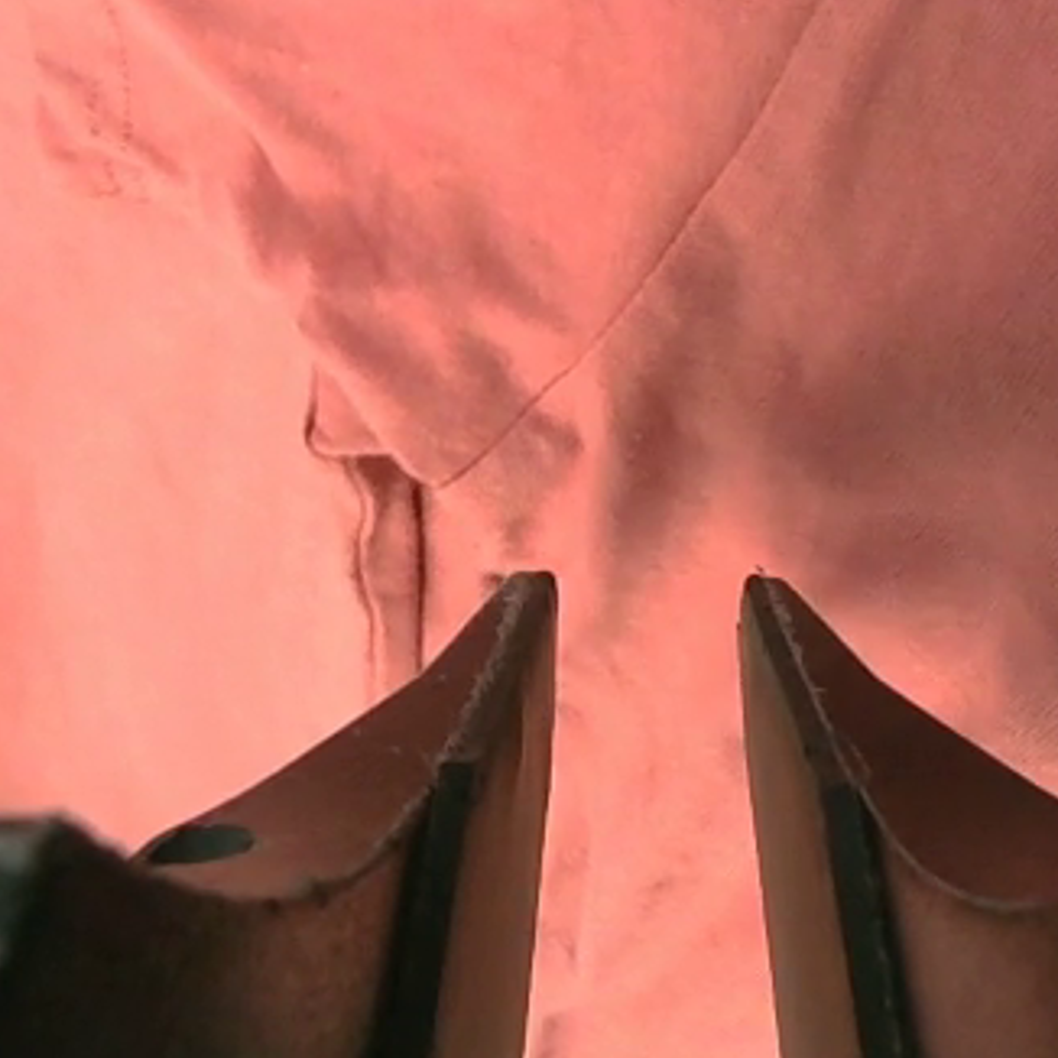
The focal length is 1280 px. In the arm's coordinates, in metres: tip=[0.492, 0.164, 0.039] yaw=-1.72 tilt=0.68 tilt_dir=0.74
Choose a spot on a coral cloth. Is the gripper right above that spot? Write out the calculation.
Coral cloth: pixel (881, 128)
Where the gripper would land: (704, 547)
Gap right in the picture ≈ 0.020 m
Gap up in the picture ≈ 0.055 m
Picture right, in the arm's axes = (cos(yaw), sin(yaw)) = (cos(-1.72), sin(-1.72)) = (-0.149, -0.989)
Picture up, in the arm's axes = (-sin(yaw), cos(yaw)) = (0.989, -0.149)
Move = gap right * picture right + gap up * picture up = 0.020 * (-0.149, -0.989) + 0.055 * (0.989, -0.149) = (0.051, -0.028) m
Goal = tip + move = (0.492, 0.164) + (0.051, -0.028) = (0.543, 0.136) m
Length of the move = sqrt(0.051^2 + (-0.028)^2) = 0.058 m
Lined up (within 0.02 m)? 0.058 >= 0.02, so no
